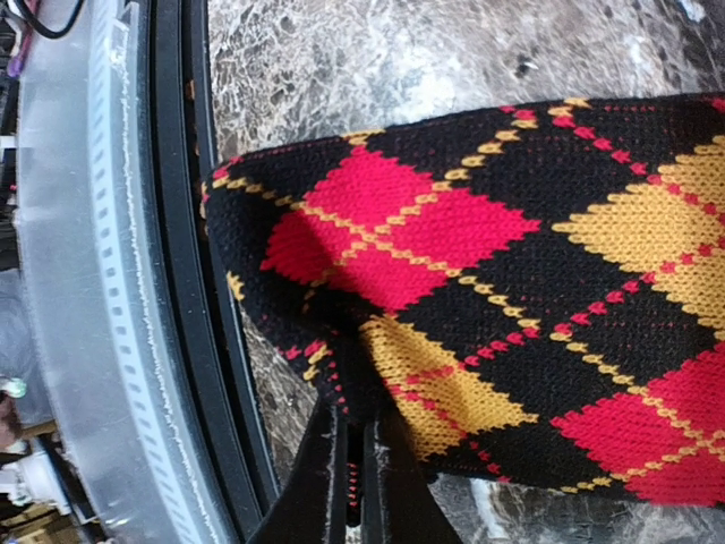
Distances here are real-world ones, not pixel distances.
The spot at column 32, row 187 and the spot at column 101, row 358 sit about 10.3 inches from each other.
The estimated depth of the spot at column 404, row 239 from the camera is 2.7 inches.
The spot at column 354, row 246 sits 3.0 inches from the camera.
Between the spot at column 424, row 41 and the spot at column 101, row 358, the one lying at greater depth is the spot at column 101, row 358.
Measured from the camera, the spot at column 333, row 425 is 2.5 inches away.
